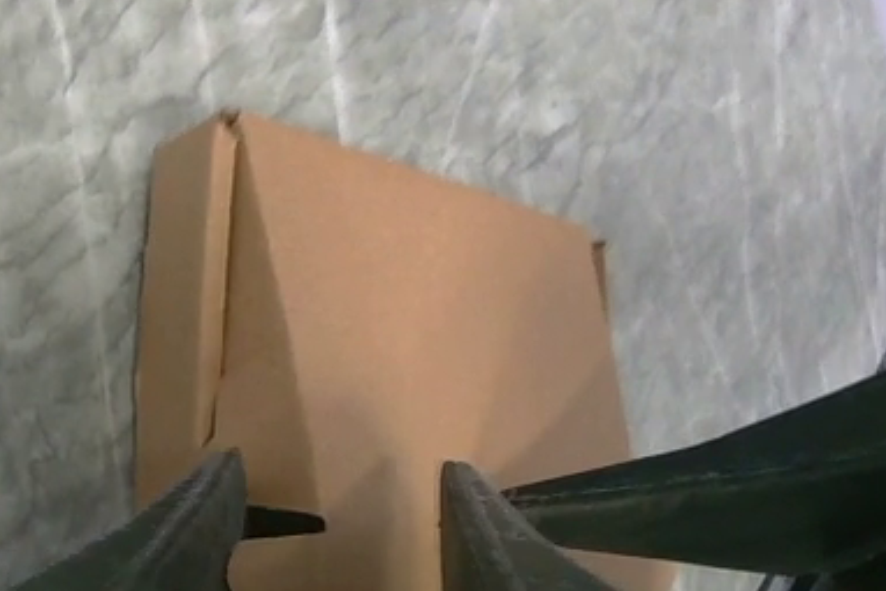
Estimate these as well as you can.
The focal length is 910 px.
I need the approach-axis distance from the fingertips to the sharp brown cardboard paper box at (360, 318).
4.0cm

